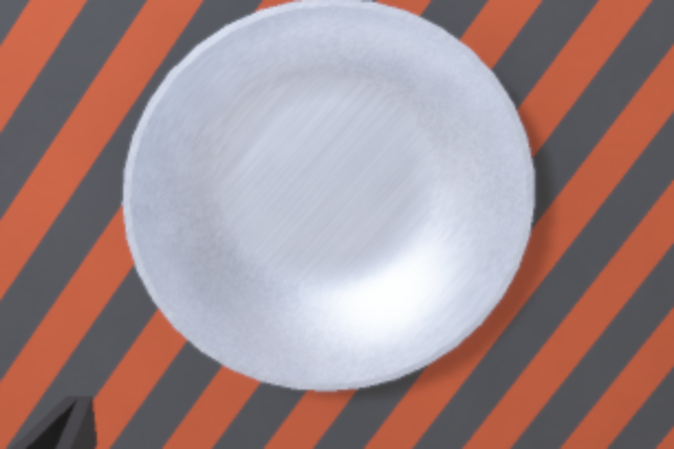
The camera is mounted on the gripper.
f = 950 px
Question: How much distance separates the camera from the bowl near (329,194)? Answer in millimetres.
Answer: Its depth is about 416 mm.

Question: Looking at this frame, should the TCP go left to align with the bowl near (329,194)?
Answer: yes

